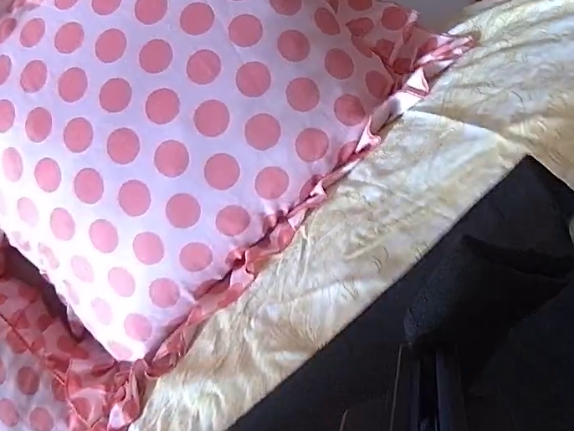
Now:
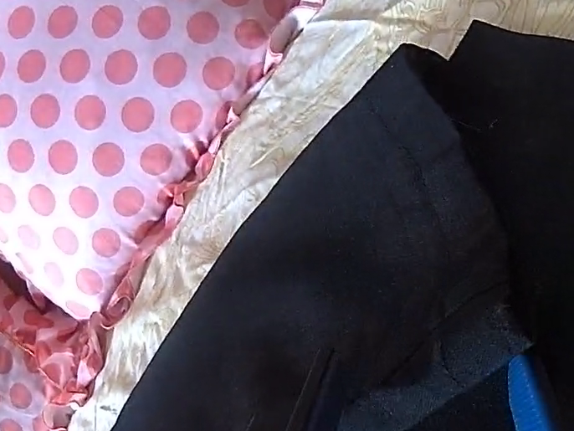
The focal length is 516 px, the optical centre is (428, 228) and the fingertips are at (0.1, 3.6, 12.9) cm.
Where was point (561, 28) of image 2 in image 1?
out of view
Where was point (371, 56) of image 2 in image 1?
[495, 172]
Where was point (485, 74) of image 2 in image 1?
out of view
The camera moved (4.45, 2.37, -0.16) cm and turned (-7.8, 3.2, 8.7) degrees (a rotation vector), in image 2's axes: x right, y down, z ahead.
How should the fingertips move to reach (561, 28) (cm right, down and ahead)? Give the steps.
Same point in image 1: out of view, so can't triangulate
Depth by eye ~ 17.8 cm
Right of the camera ~ 5.0 cm
Down from the camera ~ -7.4 cm
From the fingertips = (right, down, depth) - fingertips = (5.0, -7.4, 17.8) - (0.1, 3.6, 12.9) = (4.9, -11.0, 4.9) cm
Would closing now pinch that exact spot? no
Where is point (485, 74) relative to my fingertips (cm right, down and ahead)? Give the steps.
Same point in image 1: out of view, so can't triangulate
Depth by eye ~ 17.4 cm
Right of the camera ~ 2.0 cm
Down from the camera ~ -5.4 cm
From the fingertips = (right, down, depth) - fingertips = (2.0, -5.4, 17.4) - (0.1, 3.6, 12.9) = (1.9, -9.0, 4.5) cm
Would closing now pinch that exact spot? no
